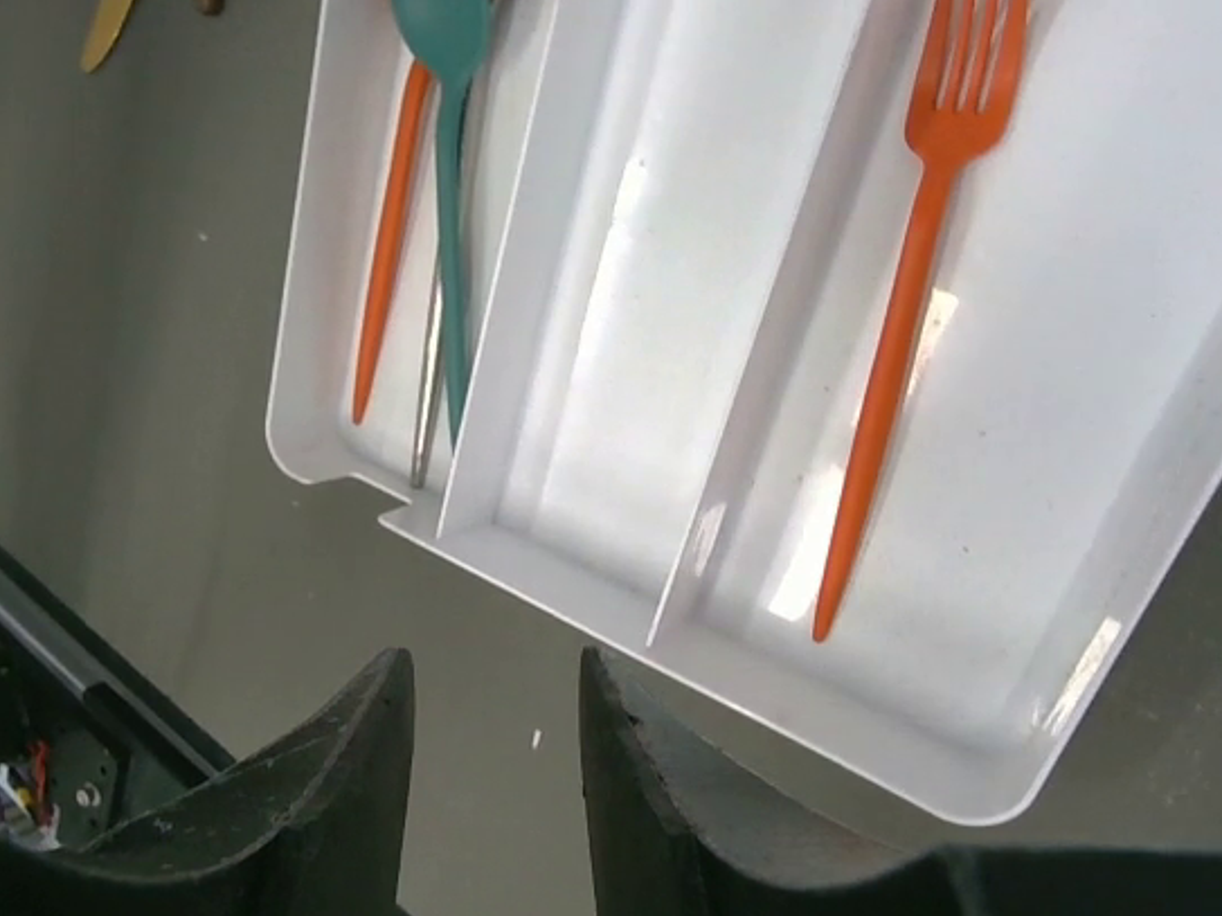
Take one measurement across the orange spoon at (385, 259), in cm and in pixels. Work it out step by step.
Physical span ~ 12.4 cm
Edge pixels: (355, 422), (422, 66)
Span in pixels = sqrt((422 - 355)**2 + (422 - 66)**2) = 362 px
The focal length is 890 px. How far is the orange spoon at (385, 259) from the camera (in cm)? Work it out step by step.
Distance = focal length * physical span / span in pixels = 890 * 12.4 / 362 = 30.5 cm
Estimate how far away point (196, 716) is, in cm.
44.2
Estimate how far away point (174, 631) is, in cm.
43.8
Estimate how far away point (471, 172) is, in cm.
28.6
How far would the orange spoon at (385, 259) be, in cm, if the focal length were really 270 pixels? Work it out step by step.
Distance = focal length * physical span / span in pixels = 270 * 12.4 / 362 = 9.2 cm
